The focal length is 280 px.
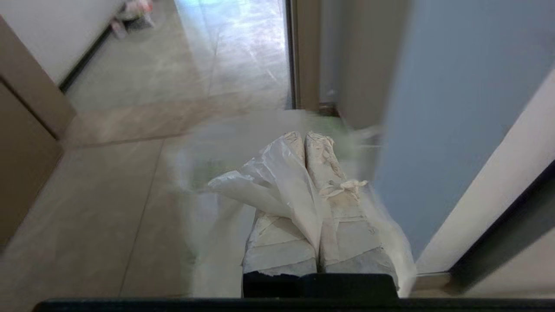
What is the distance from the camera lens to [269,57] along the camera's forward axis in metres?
1.485

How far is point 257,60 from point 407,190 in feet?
3.789

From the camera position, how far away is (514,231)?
0.441 m

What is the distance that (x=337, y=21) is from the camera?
84.7 centimetres

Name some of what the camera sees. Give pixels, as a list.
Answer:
- trash bag (277, 191)

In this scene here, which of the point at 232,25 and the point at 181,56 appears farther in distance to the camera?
the point at 232,25

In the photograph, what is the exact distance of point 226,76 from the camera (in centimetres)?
139.4

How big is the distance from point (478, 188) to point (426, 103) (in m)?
0.153

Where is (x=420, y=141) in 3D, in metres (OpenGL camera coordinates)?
(0.251, 0.026, -0.487)

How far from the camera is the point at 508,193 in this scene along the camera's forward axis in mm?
399

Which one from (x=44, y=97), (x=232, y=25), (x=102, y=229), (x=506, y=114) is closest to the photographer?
(x=506, y=114)

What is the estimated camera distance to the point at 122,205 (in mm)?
912

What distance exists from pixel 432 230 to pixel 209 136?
0.849 metres

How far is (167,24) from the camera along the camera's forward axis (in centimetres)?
194.8

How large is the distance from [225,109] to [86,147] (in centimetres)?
58.0

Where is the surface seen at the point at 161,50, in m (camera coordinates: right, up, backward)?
(-0.702, 0.640, -1.666)

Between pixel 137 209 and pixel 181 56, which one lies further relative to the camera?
pixel 181 56

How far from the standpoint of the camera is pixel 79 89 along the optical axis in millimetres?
1443
